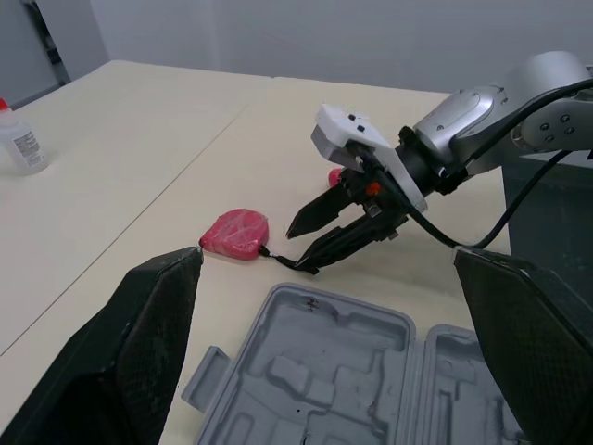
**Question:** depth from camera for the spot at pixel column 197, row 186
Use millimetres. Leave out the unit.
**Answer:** 451

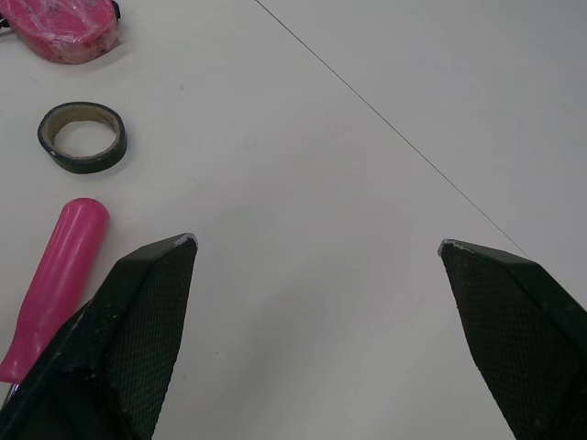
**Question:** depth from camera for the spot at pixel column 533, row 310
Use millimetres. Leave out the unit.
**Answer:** 65

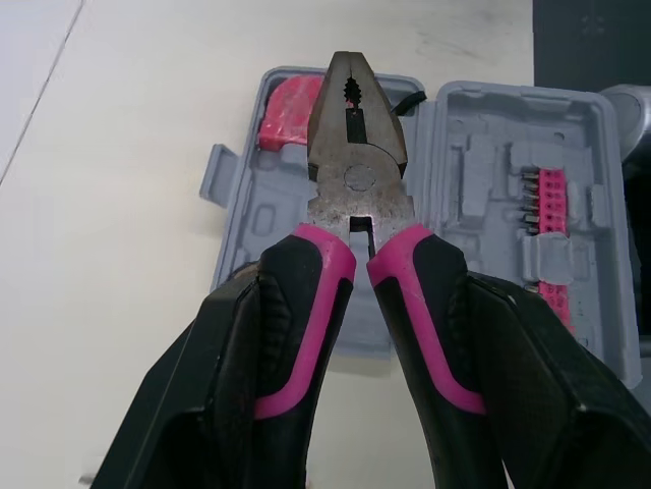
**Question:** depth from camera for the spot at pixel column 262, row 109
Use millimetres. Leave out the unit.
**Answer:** 284

